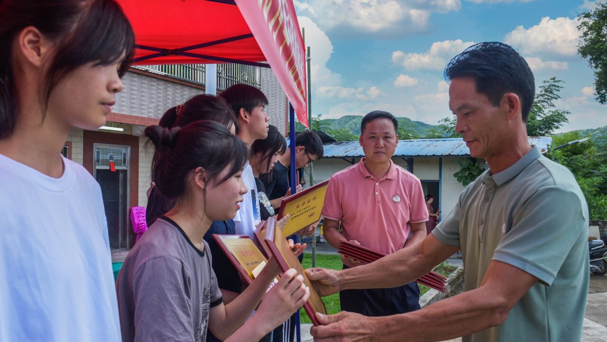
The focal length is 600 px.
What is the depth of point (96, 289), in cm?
106.5
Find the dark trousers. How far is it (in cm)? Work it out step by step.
Position in the image: (381, 300)
Edge pixels: (340, 301), (418, 299)
Apparent size = √((418 - 340)² + (301 - 299)²) = 78 px
Actual size ≈ 31.5 cm
Depth = focal length × actual size / apparent size = 600 × 31.5 / 78 = 242.3 cm
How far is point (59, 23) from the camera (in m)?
1.001
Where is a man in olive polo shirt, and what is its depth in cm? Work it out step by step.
Position in the image: (488, 230)
Edge pixels: (454, 337), (527, 64)
Apparent size = √((527 - 454)² + (337 - 64)²) = 283 px
Actual size ≈ 68.6 cm
Depth = focal length × actual size / apparent size = 600 × 68.6 / 283 = 145.4 cm
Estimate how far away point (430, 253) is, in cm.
178.2
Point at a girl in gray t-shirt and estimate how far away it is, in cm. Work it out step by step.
Position in the image: (183, 254)
Edge pixels: (192, 123), (199, 340)
Apparent size = √((199 - 192)² + (340 - 123)²) = 217 px
Actual size ≈ 51.7 cm
Depth = focal length × actual size / apparent size = 600 × 51.7 / 217 = 142.9 cm
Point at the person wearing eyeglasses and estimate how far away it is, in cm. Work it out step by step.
Position in the image: (281, 167)
Edge pixels: (270, 203), (316, 133)
Apparent size = √((316 - 270)² + (203 - 133)²) = 84 px
Actual size ≈ 43.8 cm
Depth = focal length × actual size / apparent size = 600 × 43.8 / 84 = 312.9 cm
